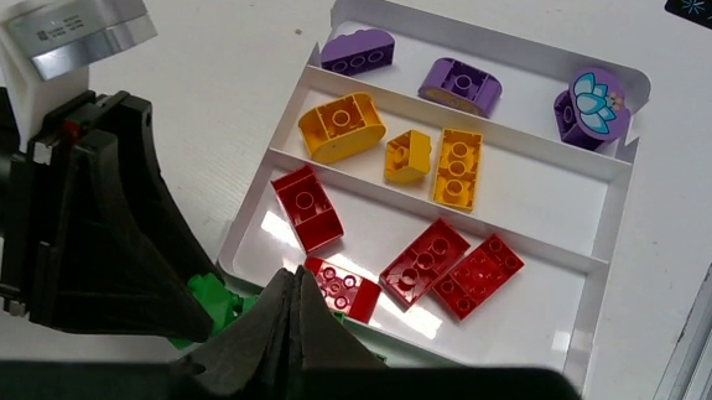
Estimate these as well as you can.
(1) The red lego at column 427, row 263 — how wide is it in reality? Answer in cm. A rough figure will do. Just the number.
Solution: 3
(2) Let me check the distance from the small dark tag at column 694, row 3 to the purple legos at column 464, row 79. Answer in cm. A rough figure will do. Just the number.
Solution: 23
(3) Estimate the physical length of the red lego at column 427, row 263 from the picture. Answer in cm. A rough figure will do. Just the number.
Solution: 7
